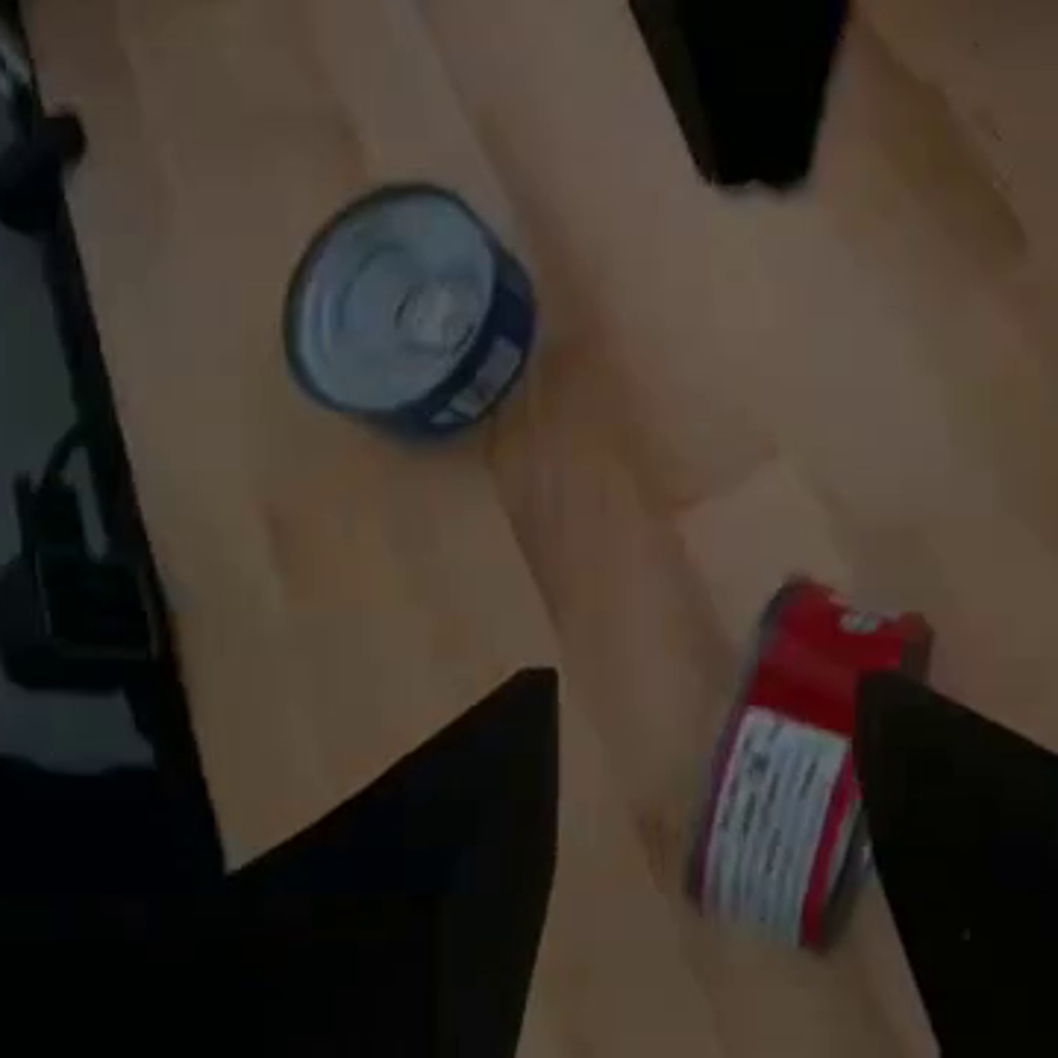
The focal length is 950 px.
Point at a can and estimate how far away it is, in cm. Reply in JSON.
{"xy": [412, 312], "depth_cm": 32.1}
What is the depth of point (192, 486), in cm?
38.5
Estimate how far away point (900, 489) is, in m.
0.281
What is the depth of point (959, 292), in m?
0.286
